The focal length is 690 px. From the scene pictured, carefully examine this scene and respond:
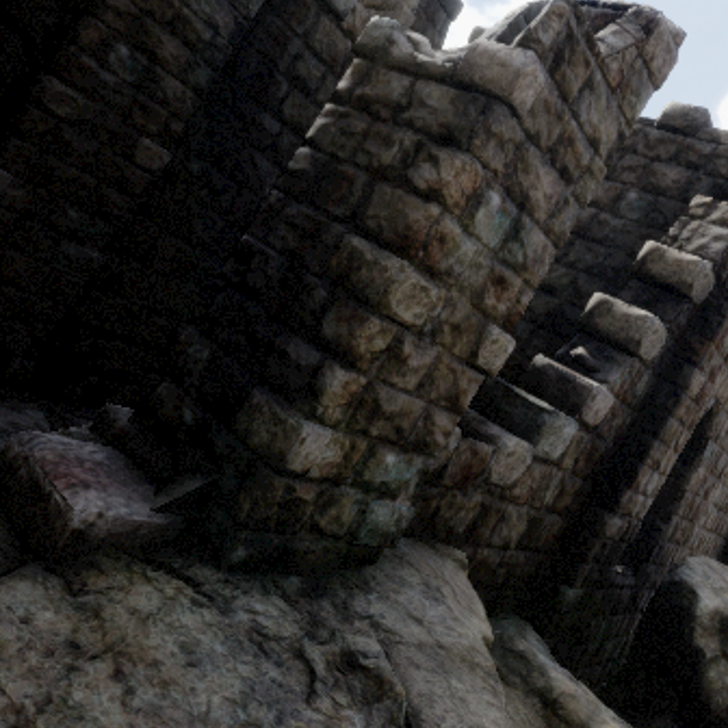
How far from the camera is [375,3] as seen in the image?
1373 cm

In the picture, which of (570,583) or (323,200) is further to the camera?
(570,583)

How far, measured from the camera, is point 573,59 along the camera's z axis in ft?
12.5

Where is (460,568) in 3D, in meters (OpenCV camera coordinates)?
(0.80, 1.62, 5.57)

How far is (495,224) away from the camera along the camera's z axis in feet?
13.2

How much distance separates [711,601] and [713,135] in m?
6.00

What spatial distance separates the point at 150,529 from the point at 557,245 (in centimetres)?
297

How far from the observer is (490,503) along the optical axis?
6.25 metres

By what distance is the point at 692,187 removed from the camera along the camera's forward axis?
861 cm

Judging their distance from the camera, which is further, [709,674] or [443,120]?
[709,674]

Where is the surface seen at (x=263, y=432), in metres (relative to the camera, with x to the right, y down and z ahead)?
(-0.50, 0.35, 3.91)

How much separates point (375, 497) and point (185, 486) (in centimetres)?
113

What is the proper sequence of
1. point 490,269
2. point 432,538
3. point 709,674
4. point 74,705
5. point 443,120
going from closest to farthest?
point 74,705
point 443,120
point 490,269
point 432,538
point 709,674

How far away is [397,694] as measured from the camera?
3.41 meters

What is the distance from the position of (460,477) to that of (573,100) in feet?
10.1

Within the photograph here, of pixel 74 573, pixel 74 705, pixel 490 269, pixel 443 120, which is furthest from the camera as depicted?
pixel 490 269

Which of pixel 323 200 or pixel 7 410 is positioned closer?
pixel 323 200

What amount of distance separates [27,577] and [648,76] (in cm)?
452

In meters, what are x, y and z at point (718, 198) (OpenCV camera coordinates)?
(4.65, -2.19, 8.34)

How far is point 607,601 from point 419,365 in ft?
26.6

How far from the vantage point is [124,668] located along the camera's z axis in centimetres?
298

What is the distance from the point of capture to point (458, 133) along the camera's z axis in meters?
3.74

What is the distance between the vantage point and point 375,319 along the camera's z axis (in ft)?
12.3
